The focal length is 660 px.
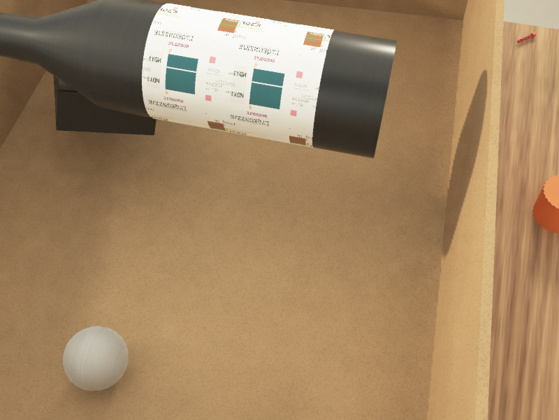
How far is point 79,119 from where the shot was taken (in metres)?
0.48

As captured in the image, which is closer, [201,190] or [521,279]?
[521,279]

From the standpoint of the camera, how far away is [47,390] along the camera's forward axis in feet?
1.50

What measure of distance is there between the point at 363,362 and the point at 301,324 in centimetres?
5.2

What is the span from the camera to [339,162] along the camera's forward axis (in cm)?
56.3

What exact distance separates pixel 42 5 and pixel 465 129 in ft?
1.33

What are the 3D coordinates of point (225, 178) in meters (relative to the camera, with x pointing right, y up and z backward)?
(-0.046, 0.026, -0.557)

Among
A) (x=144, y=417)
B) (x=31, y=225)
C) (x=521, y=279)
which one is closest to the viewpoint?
(x=144, y=417)

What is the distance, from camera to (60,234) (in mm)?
531

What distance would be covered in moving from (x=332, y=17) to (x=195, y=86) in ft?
1.01

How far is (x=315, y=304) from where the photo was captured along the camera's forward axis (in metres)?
0.49

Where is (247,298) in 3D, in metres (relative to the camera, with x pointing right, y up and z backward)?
(-0.024, -0.066, -0.493)

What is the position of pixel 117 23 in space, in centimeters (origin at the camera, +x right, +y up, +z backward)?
(-10.1, 11.6, -40.9)

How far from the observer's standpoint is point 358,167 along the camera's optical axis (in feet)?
1.83

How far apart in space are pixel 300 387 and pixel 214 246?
132 mm

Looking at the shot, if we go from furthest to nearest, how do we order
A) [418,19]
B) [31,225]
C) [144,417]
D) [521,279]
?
[418,19], [31,225], [521,279], [144,417]

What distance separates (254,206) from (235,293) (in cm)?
8.1

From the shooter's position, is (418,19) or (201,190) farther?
(418,19)

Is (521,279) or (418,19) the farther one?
(418,19)

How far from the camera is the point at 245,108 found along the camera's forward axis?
406 millimetres

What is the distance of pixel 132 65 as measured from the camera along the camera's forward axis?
1.335ft

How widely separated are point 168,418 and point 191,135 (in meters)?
0.25

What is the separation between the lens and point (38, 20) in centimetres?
43.9
